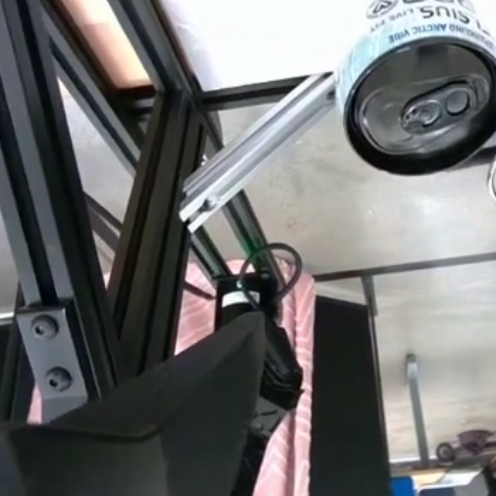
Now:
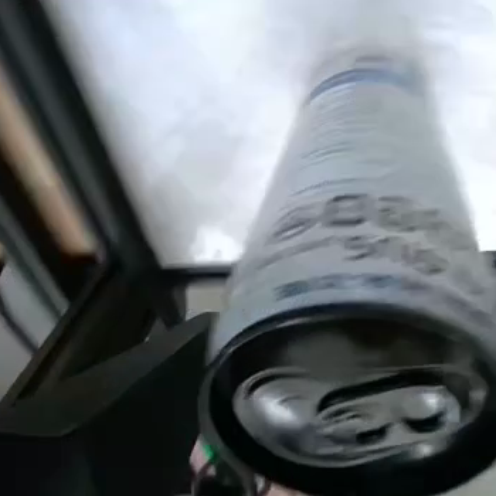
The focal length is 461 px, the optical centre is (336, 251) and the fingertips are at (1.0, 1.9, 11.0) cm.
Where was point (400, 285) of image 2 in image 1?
[451, 27]
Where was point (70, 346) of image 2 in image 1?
[161, 159]
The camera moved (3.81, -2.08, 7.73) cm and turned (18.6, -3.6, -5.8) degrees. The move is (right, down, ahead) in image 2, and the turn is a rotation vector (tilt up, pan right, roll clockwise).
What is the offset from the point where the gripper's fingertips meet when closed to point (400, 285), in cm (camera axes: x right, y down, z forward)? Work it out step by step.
Match in image 1: (451, 27)
Lens distortion: small
Corrected for the turn = (451, 27) rotated by (-18.6, 3.6, 5.8) degrees = (484, 202)
Parallax in x = 484 − 400 = 84 px
Pixels from centre = 484 − 336 = 148 px
Depth = (focal length × move right − pixels from centre × move ahead) / parallax = (461 × 3.81 − 148 × 7.73) / 84 = (1756.41 − 1144.04) / 84 = 612.37 / 84 = 7.3 cm
Right of the camera = (x − centre x) × depth / focal length = (400 − 336) × 7.3 / 461 = 1.0 cm
Down from the camera = (y − centre y) × depth / focal length = (285 − 251) × 7.3 / 461 = 0.5 cm
Offset = (right, down, depth) − fingertips = (1.0, 0.5, 7.3) − (1.0, 1.9, 11.0) = (0.0, -1.4, -3.7) cm
Would the fingertips close on that exact spot? no
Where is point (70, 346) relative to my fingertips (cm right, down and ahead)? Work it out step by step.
Match in image 1: (161, 159)
Lens distortion: small
Corrected for the turn = (161, 159) rotated by (-18.6, 3.6, 5.8) degrees = (198, 295)
Parallax in x = 198 − 70 = 128 px
Pixels from centre = 198 − 336 = -138 px
Depth = (focal length × move right − pixels from centre × move ahead) / parallax = (461 × 3.81 − (-138) × 7.73) / 128 = (1756.41 − (-1066.74)) / 128 = 2823.15 / 128 = 22.1 cm
Right of the camera ≈ -12.9 cm
Down from the camera ≈ 4.6 cm
Offset = (right, down, depth) − fingertips = (-12.9, 4.6, 22.1) − (1.0, 1.9, 11.0) = (-13.9, 2.7, 11.1) cm
Would the fingertips close on that exact spot? no
